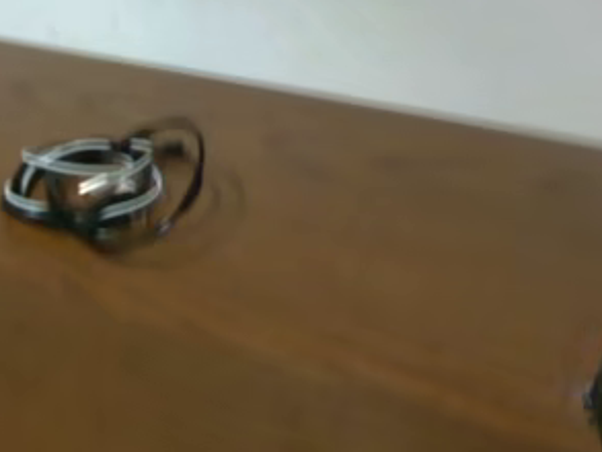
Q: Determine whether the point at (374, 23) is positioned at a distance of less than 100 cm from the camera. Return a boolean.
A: True
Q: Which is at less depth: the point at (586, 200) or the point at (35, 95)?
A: The point at (586, 200).
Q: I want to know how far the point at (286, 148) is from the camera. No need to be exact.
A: 58 cm.
